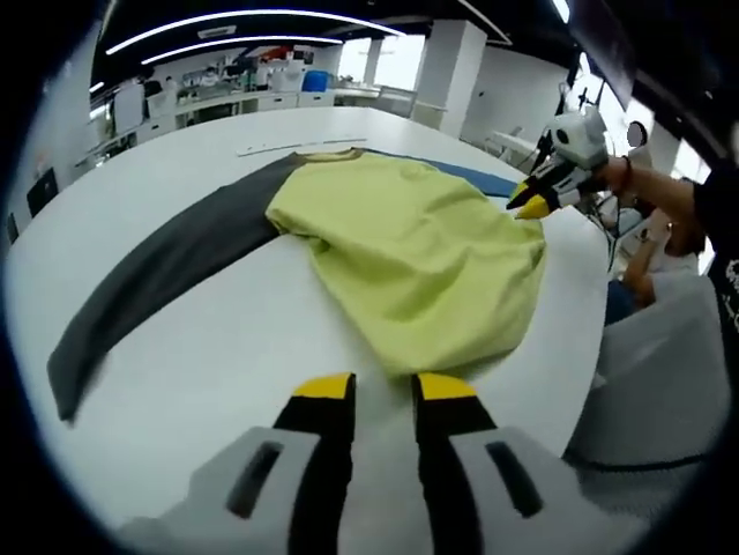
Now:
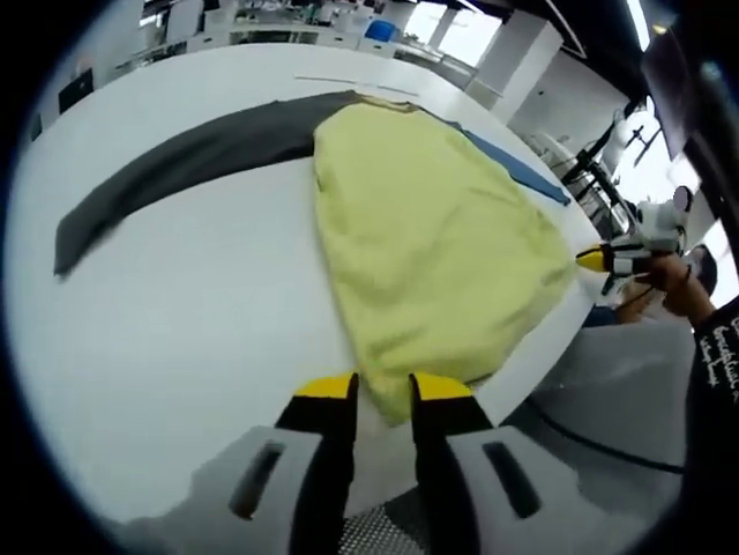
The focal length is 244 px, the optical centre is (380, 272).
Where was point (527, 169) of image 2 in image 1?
[495, 178]
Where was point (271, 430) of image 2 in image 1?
on the gripper
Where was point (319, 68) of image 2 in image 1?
[261, 138]
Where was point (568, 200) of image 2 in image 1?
hidden
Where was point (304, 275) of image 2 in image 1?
hidden
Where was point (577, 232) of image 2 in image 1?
[564, 224]
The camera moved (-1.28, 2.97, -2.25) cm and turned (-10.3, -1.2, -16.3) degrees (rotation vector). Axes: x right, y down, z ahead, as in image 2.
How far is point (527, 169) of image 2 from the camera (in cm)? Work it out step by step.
Same point in image 1: (495, 178)
Lens distortion: too large to triangulate
Estimated depth ≈ 45.9 cm
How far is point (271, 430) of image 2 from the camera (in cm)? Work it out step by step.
Same point in image 1: it moves with the camera, so can't triangulate
Estimated depth ≈ 6.0 cm
